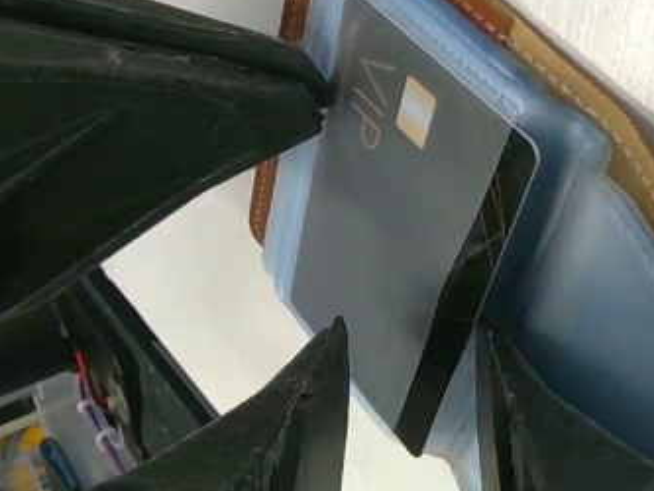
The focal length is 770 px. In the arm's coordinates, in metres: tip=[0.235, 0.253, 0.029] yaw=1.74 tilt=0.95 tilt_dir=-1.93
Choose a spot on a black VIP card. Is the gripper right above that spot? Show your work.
Black VIP card: at (423, 175)
Spot straight below the gripper: (431, 337)
Offset right in the image ≈ -0.001 m
Offset up in the image ≈ 0.034 m
Image right, in the arm's axes = (cos(yaw), sin(yaw)) = (cos(1.74), sin(1.74)) = (-0.168, 0.986)
Image up, in the arm's axes = (-sin(yaw), cos(yaw)) = (-0.986, -0.168)
Move = offset right × image right + offset up × image up = -0.001 × (-0.168, 0.986) + 0.034 × (-0.986, -0.168) = (-0.033, -0.007) m
Goal = tip + move = (0.235, 0.253) + (-0.033, -0.007) = (0.202, 0.246) m
Length of the move = √((-0.033)² + (-0.007)²) = 0.034 m
Lined up (within 0.02 m)? 0.034 ≥ 0.02, so no
